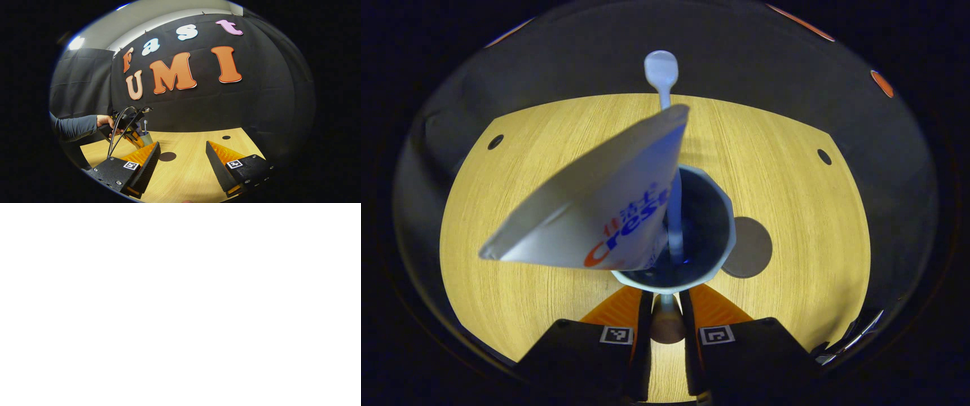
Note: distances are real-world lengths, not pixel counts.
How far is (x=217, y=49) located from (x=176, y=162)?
0.778 m

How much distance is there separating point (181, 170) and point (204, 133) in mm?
389

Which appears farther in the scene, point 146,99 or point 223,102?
point 146,99

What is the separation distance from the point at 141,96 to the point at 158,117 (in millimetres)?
292

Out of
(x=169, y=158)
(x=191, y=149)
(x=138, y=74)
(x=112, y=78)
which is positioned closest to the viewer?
(x=169, y=158)

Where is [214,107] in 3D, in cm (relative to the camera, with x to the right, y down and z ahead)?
(22.5, 3.1, 58.0)

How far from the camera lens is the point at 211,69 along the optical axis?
533mm

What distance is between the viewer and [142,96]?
0.809 metres

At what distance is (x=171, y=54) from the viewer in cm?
61.8

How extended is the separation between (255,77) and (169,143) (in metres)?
0.749

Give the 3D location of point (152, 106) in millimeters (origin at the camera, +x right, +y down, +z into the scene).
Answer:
(-250, 27, 775)

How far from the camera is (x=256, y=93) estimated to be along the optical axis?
0.442 metres

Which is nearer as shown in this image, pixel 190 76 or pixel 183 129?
pixel 190 76

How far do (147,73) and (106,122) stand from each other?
2.045 ft

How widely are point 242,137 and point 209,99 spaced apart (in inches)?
13.93

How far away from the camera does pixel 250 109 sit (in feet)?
1.585

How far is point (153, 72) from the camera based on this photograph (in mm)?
702

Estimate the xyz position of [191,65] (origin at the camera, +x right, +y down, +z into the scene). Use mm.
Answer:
(68, -304, 576)

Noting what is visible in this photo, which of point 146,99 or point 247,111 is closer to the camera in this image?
point 247,111

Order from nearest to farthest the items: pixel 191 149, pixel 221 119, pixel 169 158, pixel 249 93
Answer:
1. pixel 169 158
2. pixel 191 149
3. pixel 249 93
4. pixel 221 119

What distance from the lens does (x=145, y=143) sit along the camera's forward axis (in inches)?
15.40

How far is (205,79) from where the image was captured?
0.563m

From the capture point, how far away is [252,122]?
1.600 feet
